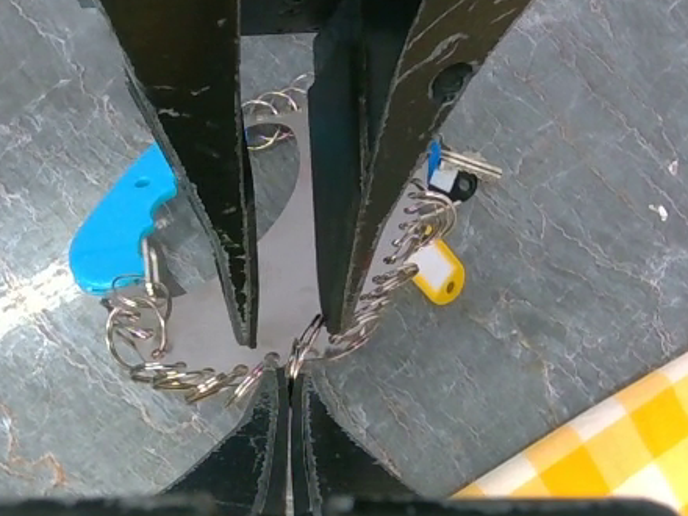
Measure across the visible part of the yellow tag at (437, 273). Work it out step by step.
Real size ~ 2.1 cm
Opposite edges: (420, 288), (456, 258)
Size in the image = sqrt((456 - 420)**2 + (288 - 258)**2) = 47 px
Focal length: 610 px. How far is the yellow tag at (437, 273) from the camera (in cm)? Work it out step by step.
Distance from the camera = focal length * real size / size in the image = 610 * 2.1 / 47 = 27.3 cm
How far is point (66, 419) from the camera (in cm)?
25.9
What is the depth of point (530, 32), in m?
0.308
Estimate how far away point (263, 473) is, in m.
0.088
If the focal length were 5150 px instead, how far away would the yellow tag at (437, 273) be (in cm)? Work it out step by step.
Distance from the camera = focal length * real size / size in the image = 5150 * 2.1 / 47 = 230.1 cm
